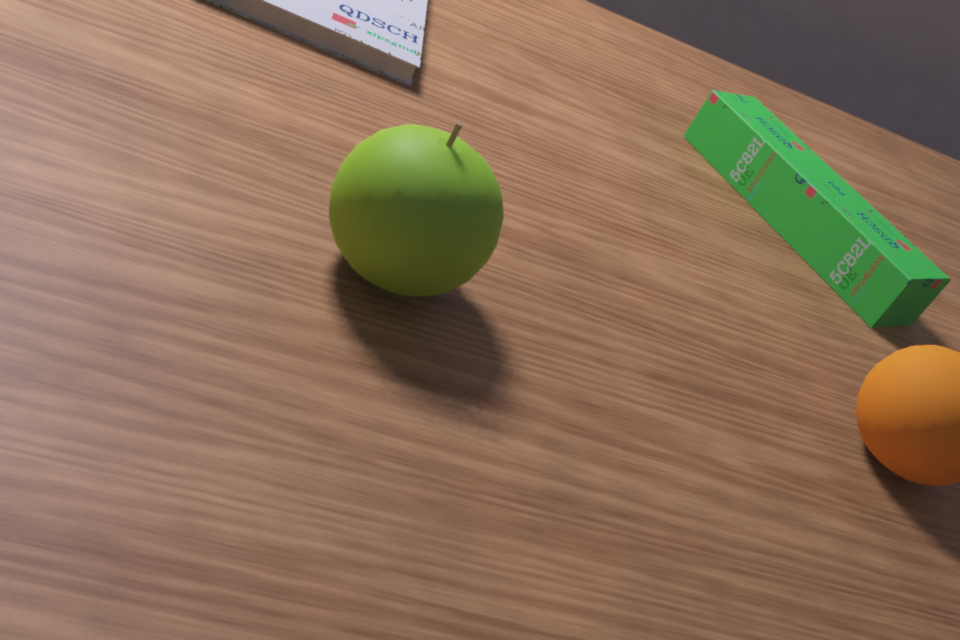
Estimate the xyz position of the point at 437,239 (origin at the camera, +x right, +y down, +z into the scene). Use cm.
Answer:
(-1.6, -3.0, 40.6)

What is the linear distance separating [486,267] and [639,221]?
0.137 metres

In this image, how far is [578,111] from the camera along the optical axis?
26.61 inches

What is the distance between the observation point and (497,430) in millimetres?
406

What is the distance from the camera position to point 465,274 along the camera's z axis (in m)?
0.424

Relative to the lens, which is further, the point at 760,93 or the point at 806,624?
the point at 760,93

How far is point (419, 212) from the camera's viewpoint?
403 mm

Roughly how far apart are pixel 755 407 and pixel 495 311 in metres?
0.131

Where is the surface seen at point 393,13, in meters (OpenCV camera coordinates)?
(-0.050, -0.177, 0.632)

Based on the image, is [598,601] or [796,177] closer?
[598,601]

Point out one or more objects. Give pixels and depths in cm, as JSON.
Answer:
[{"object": "box", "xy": [816, 211], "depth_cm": 64.4}]

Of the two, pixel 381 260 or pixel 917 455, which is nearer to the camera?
pixel 381 260

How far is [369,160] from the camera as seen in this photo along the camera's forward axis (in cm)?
41.1

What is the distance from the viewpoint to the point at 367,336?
1.363 ft

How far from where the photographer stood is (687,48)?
0.875 m

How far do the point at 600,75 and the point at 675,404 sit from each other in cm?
33.6

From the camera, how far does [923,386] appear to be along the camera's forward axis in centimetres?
47.6

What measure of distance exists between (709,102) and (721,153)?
0.114 feet
